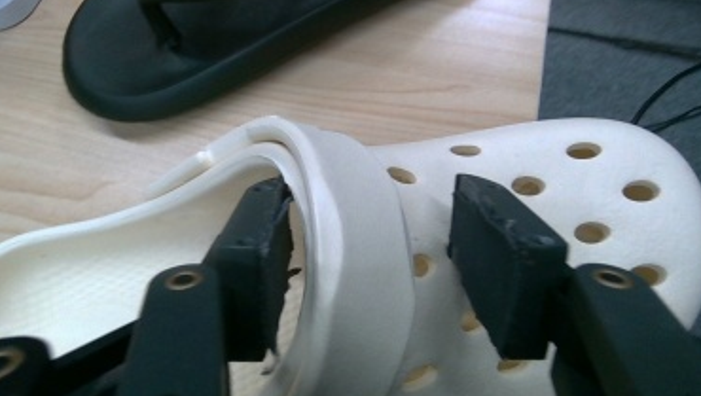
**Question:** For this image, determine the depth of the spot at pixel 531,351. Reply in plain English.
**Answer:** Judging by eye, the spot at pixel 531,351 is 77 mm from the camera.

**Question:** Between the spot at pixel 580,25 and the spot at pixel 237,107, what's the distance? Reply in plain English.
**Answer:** The spot at pixel 580,25 and the spot at pixel 237,107 are 1098 mm apart.

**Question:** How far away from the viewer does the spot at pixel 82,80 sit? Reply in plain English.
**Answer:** In this image, the depth of the spot at pixel 82,80 is roughly 200 mm.

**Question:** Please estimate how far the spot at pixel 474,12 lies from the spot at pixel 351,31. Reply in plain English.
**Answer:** The vector from the spot at pixel 474,12 to the spot at pixel 351,31 has a length of 71 mm.

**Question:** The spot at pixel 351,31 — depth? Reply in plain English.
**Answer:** Measured from the camera, the spot at pixel 351,31 is 232 mm away.

